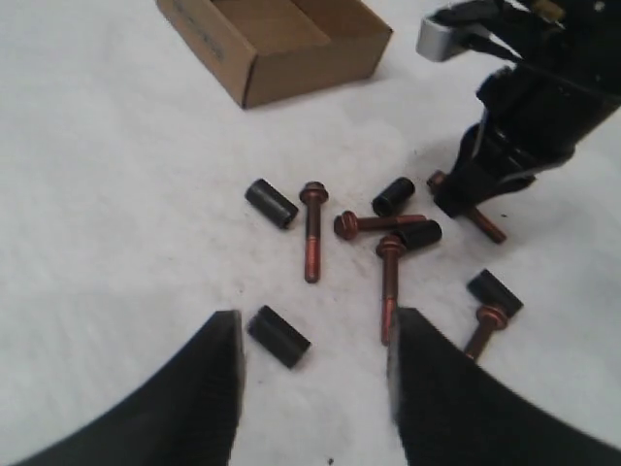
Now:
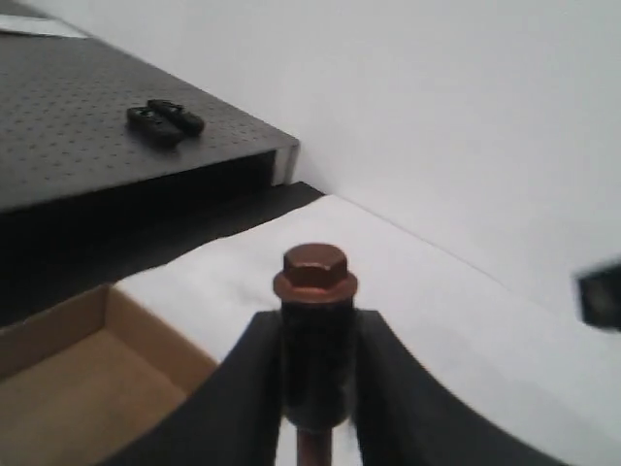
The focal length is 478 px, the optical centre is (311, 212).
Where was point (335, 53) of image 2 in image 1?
out of view
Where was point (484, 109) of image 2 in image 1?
out of view
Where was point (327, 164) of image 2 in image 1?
out of view
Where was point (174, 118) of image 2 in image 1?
out of view
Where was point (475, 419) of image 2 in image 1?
on the gripper
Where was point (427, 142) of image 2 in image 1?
out of view
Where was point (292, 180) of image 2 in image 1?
out of view
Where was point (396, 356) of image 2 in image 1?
on the gripper
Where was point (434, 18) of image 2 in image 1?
out of view
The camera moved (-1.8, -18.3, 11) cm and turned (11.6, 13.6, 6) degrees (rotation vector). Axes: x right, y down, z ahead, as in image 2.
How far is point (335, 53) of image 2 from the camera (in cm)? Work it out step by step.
In image 1: out of view, so can't triangulate
Estimated depth ~ 60.4 cm
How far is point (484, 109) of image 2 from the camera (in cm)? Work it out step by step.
In image 1: out of view, so can't triangulate
Estimated depth ~ 53.0 cm
